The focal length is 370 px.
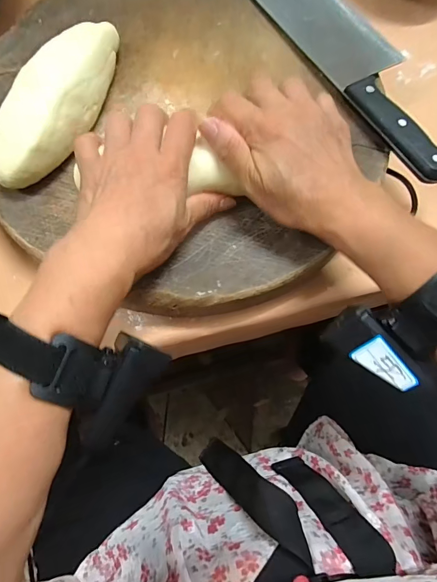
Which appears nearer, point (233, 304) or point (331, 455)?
point (233, 304)

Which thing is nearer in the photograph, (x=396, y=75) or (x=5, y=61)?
(x=5, y=61)

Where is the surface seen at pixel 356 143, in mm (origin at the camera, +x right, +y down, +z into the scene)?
(120, -129, 332)

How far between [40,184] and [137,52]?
15.6 cm

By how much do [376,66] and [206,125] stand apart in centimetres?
20.6

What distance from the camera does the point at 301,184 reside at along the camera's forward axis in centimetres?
24.7

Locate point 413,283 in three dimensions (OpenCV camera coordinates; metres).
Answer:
(0.120, -0.004, 0.231)

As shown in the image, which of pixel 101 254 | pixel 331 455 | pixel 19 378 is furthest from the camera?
pixel 331 455

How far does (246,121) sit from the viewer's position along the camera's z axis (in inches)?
10.23

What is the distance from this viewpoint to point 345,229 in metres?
0.243

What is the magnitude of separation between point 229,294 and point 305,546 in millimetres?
180

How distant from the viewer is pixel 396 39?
426 millimetres

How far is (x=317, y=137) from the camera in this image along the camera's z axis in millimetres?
256

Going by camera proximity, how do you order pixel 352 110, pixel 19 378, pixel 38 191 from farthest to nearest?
pixel 352 110 → pixel 38 191 → pixel 19 378

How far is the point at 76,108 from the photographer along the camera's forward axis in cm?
29.1

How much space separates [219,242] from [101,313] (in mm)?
117

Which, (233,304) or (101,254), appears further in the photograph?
(233,304)

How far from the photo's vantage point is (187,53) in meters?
0.348

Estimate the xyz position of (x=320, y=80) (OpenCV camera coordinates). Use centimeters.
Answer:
(9.2, -18.9, 34.3)

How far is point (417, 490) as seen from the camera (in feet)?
1.212

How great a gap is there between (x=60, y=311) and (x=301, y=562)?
220mm

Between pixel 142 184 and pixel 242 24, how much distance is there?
0.233 m

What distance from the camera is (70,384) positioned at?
0.201m
